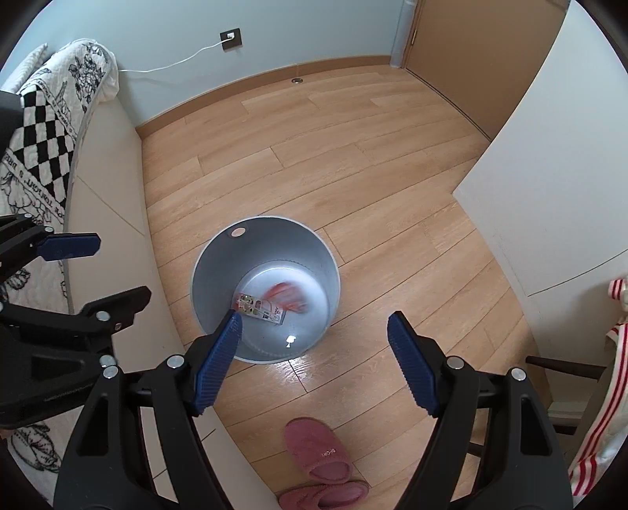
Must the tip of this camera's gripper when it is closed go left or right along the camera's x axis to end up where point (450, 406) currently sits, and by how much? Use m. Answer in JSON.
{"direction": "right", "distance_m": 0.036}

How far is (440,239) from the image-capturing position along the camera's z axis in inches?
25.63

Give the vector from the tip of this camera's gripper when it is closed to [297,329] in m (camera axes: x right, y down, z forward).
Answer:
(-0.041, 0.137, 0.396)

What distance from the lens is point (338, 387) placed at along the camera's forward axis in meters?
0.51

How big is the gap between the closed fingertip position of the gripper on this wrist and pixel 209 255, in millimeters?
273

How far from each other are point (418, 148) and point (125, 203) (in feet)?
3.25

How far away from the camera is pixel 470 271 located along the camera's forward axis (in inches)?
24.28

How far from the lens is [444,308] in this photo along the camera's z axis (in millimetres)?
577

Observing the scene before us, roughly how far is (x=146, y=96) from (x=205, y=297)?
0.93 metres

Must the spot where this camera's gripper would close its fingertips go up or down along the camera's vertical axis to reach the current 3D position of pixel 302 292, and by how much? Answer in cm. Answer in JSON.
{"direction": "down", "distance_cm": 5.5}

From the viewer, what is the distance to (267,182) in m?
0.70

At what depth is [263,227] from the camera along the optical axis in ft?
1.24

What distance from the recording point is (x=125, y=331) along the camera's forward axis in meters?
0.31

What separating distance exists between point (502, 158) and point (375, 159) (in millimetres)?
422

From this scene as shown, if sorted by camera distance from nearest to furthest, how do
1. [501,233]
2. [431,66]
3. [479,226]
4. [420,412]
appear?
[420,412]
[501,233]
[479,226]
[431,66]

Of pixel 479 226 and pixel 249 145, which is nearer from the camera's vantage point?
pixel 479 226

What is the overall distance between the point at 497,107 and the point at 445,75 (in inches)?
13.43

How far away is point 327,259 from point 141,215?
0.62m

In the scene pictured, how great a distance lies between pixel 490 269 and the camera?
620mm

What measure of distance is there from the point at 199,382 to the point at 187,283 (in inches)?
23.71

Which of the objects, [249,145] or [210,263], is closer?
[210,263]

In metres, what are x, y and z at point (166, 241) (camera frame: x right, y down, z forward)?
(-0.443, -0.033, 0.622)

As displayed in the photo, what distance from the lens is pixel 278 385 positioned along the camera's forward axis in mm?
502

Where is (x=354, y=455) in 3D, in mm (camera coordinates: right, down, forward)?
(99, 506, 437)

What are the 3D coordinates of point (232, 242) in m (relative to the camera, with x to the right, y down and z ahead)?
(-0.136, -0.018, 0.380)

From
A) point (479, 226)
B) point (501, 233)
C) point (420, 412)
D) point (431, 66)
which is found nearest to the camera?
point (420, 412)
